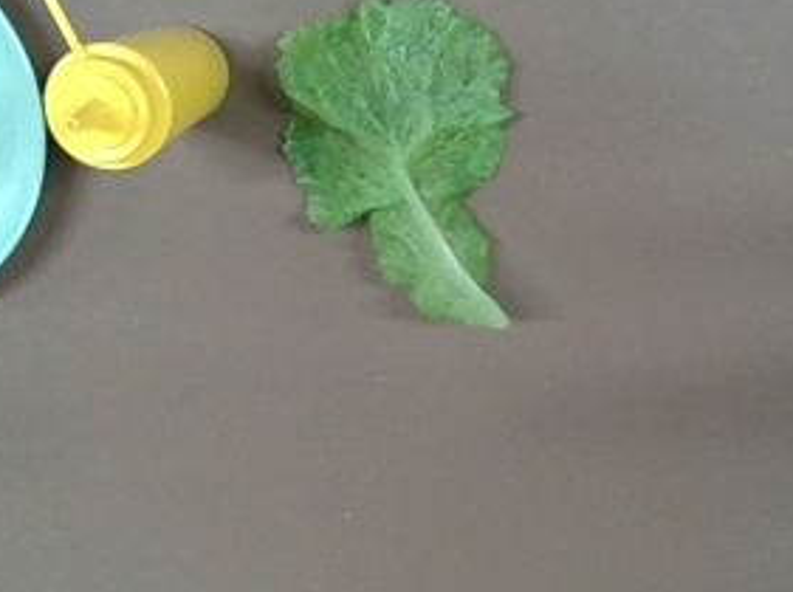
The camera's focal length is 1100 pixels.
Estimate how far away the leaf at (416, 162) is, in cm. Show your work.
True size ≈ 10.6 cm
Edges: (292, 162), (500, 162)
Apparent size = 500 - 292 = 208 px
Distance = focal length * true size / apparent size = 1100 * 10.6 / 208 = 56.1 cm
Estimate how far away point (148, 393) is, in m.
0.591
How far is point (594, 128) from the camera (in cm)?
55.3
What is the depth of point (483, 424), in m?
0.599
